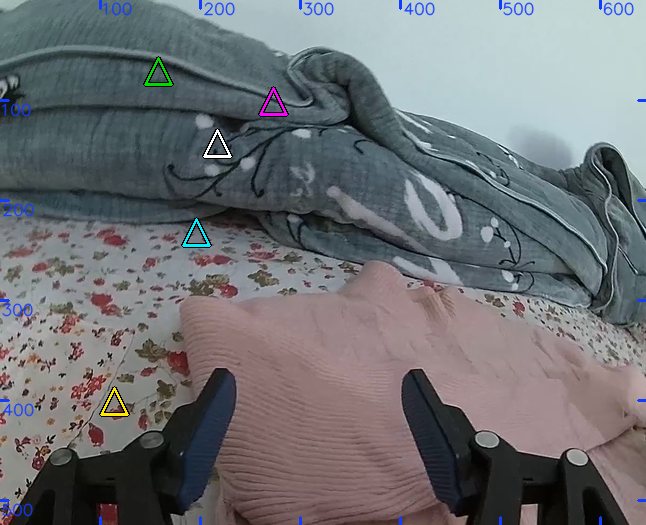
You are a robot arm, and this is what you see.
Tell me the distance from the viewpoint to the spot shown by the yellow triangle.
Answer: 5.2 in
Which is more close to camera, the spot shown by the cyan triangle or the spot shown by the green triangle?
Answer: the spot shown by the green triangle
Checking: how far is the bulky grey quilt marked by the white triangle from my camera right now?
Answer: 11.8 in
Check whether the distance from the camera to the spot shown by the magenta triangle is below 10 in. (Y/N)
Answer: N
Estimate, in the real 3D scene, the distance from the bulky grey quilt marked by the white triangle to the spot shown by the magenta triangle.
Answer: 3.4 in
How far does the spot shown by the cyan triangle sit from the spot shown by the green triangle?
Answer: 7.0 in
